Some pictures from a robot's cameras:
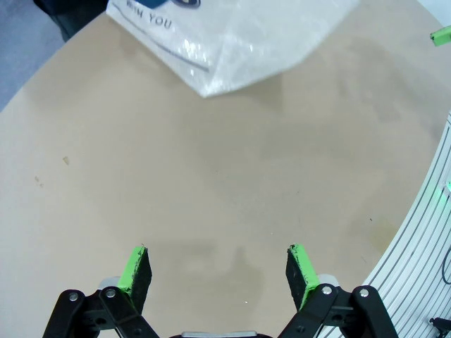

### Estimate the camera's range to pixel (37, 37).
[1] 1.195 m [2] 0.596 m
1

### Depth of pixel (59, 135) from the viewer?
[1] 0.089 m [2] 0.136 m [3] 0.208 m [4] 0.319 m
4

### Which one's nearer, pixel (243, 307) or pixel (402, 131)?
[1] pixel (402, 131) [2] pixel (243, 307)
2

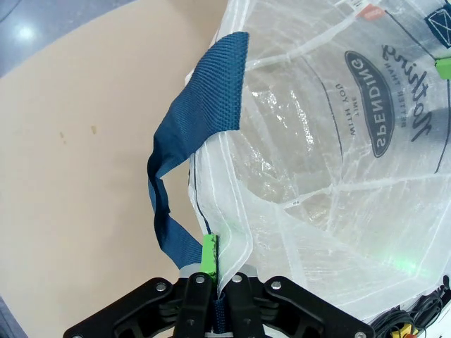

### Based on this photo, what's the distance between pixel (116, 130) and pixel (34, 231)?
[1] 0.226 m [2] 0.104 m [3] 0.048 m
1

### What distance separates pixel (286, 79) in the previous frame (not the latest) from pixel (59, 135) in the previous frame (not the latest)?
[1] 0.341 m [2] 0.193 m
1

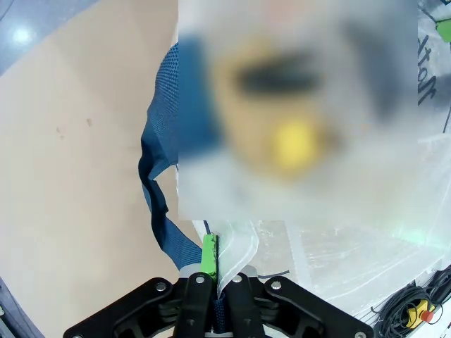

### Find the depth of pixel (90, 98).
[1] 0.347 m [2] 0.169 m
1

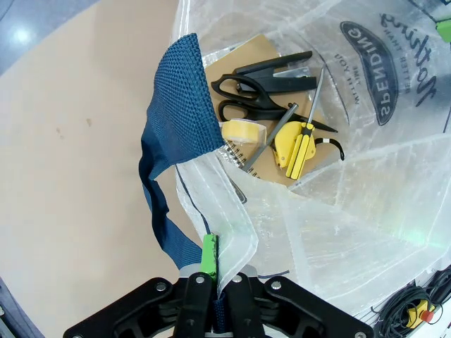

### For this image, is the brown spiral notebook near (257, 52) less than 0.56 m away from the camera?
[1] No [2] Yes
2

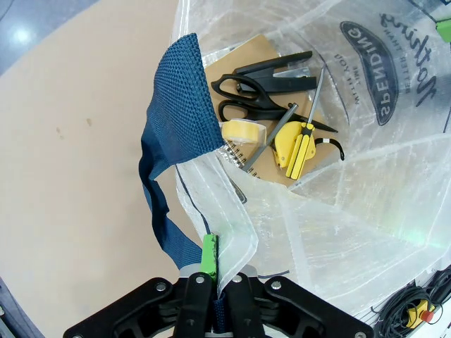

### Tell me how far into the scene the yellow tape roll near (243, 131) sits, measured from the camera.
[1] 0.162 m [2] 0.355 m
2

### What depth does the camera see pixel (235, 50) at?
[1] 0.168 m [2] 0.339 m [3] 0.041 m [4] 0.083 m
2

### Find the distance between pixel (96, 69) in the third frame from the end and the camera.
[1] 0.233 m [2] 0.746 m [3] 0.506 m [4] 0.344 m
4

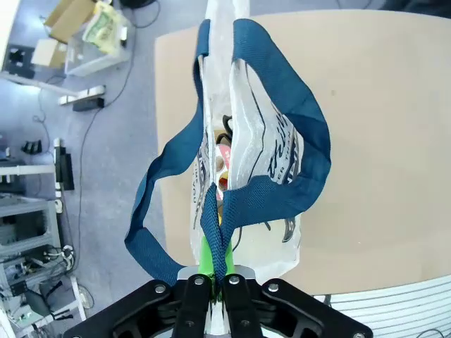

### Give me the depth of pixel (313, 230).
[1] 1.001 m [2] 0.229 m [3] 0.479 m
3

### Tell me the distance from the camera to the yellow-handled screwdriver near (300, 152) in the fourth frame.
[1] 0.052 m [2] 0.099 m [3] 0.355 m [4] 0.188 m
3

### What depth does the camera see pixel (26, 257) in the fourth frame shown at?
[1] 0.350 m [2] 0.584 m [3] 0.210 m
1

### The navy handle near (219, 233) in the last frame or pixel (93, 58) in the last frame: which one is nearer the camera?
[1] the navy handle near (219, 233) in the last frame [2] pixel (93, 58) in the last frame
1

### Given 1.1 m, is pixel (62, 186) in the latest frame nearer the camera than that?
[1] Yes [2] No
2

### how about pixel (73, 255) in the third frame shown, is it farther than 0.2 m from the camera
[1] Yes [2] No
1

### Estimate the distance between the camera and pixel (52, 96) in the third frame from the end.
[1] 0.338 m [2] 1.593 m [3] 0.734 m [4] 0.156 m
1

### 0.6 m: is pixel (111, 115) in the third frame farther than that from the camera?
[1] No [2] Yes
1

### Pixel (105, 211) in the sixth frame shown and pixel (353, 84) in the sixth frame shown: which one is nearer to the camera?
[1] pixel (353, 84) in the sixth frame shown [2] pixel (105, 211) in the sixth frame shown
1

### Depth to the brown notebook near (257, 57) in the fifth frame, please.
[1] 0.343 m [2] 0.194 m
1

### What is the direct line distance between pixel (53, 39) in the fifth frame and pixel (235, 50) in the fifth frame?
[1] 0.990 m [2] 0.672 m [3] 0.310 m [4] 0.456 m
3

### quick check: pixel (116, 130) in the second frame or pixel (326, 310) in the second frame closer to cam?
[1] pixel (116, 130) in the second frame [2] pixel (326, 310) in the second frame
2

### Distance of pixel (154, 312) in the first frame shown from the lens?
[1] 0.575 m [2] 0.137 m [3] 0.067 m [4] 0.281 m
4

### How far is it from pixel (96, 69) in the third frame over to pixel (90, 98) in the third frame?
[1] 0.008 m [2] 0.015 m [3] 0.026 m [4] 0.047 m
4

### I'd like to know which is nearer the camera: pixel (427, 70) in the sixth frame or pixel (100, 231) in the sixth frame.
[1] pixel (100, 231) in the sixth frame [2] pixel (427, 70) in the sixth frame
2

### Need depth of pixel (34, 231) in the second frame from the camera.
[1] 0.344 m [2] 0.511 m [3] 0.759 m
1

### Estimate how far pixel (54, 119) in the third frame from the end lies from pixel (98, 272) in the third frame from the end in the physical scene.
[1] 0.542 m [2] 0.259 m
2

